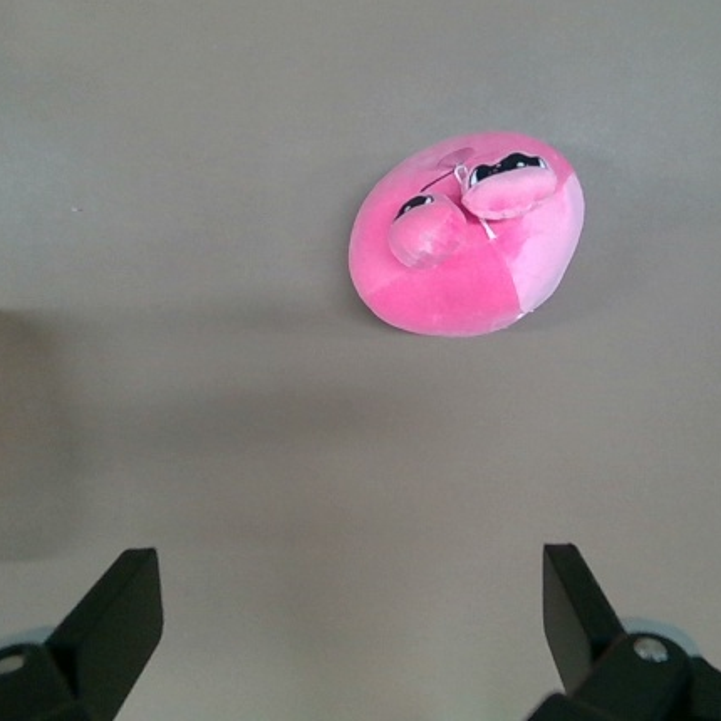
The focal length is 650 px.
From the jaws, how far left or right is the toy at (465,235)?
5.7 cm to the right.

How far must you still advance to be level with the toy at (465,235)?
About 26.1 cm.

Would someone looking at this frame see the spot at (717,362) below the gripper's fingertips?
No.

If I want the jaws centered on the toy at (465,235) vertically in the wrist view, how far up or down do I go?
8.5 cm up.

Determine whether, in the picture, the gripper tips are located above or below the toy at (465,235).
Below.

